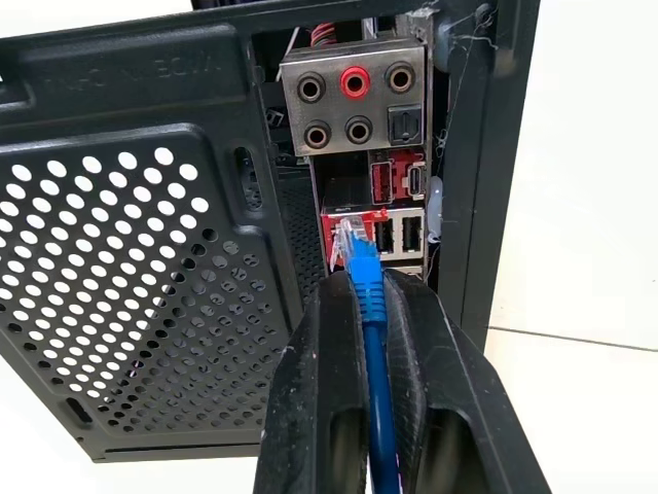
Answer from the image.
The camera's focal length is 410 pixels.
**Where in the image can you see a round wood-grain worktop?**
I can't see the round wood-grain worktop here.

**Locate a port with one point.**
(333,225)

**Estimate the camera's range to point (225,273). [m] Round it. Use a full sentence.**
Point (225,273) is at a depth of 0.14 m.

